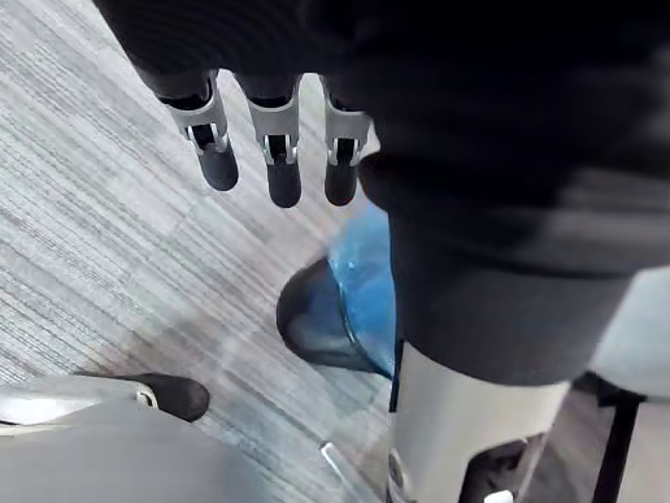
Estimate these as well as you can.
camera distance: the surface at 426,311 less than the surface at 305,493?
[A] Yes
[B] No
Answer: A
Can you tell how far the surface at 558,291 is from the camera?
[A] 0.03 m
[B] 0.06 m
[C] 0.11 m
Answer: B
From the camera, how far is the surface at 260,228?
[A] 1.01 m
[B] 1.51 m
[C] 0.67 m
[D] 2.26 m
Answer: C
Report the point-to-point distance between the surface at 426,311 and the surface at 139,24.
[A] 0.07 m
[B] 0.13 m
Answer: A
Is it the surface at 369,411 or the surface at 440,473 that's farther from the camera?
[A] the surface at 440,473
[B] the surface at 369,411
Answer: B
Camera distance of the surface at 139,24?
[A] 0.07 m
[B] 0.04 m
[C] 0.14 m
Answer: A
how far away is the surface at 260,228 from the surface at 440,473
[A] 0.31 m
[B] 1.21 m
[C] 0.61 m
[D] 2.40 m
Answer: C
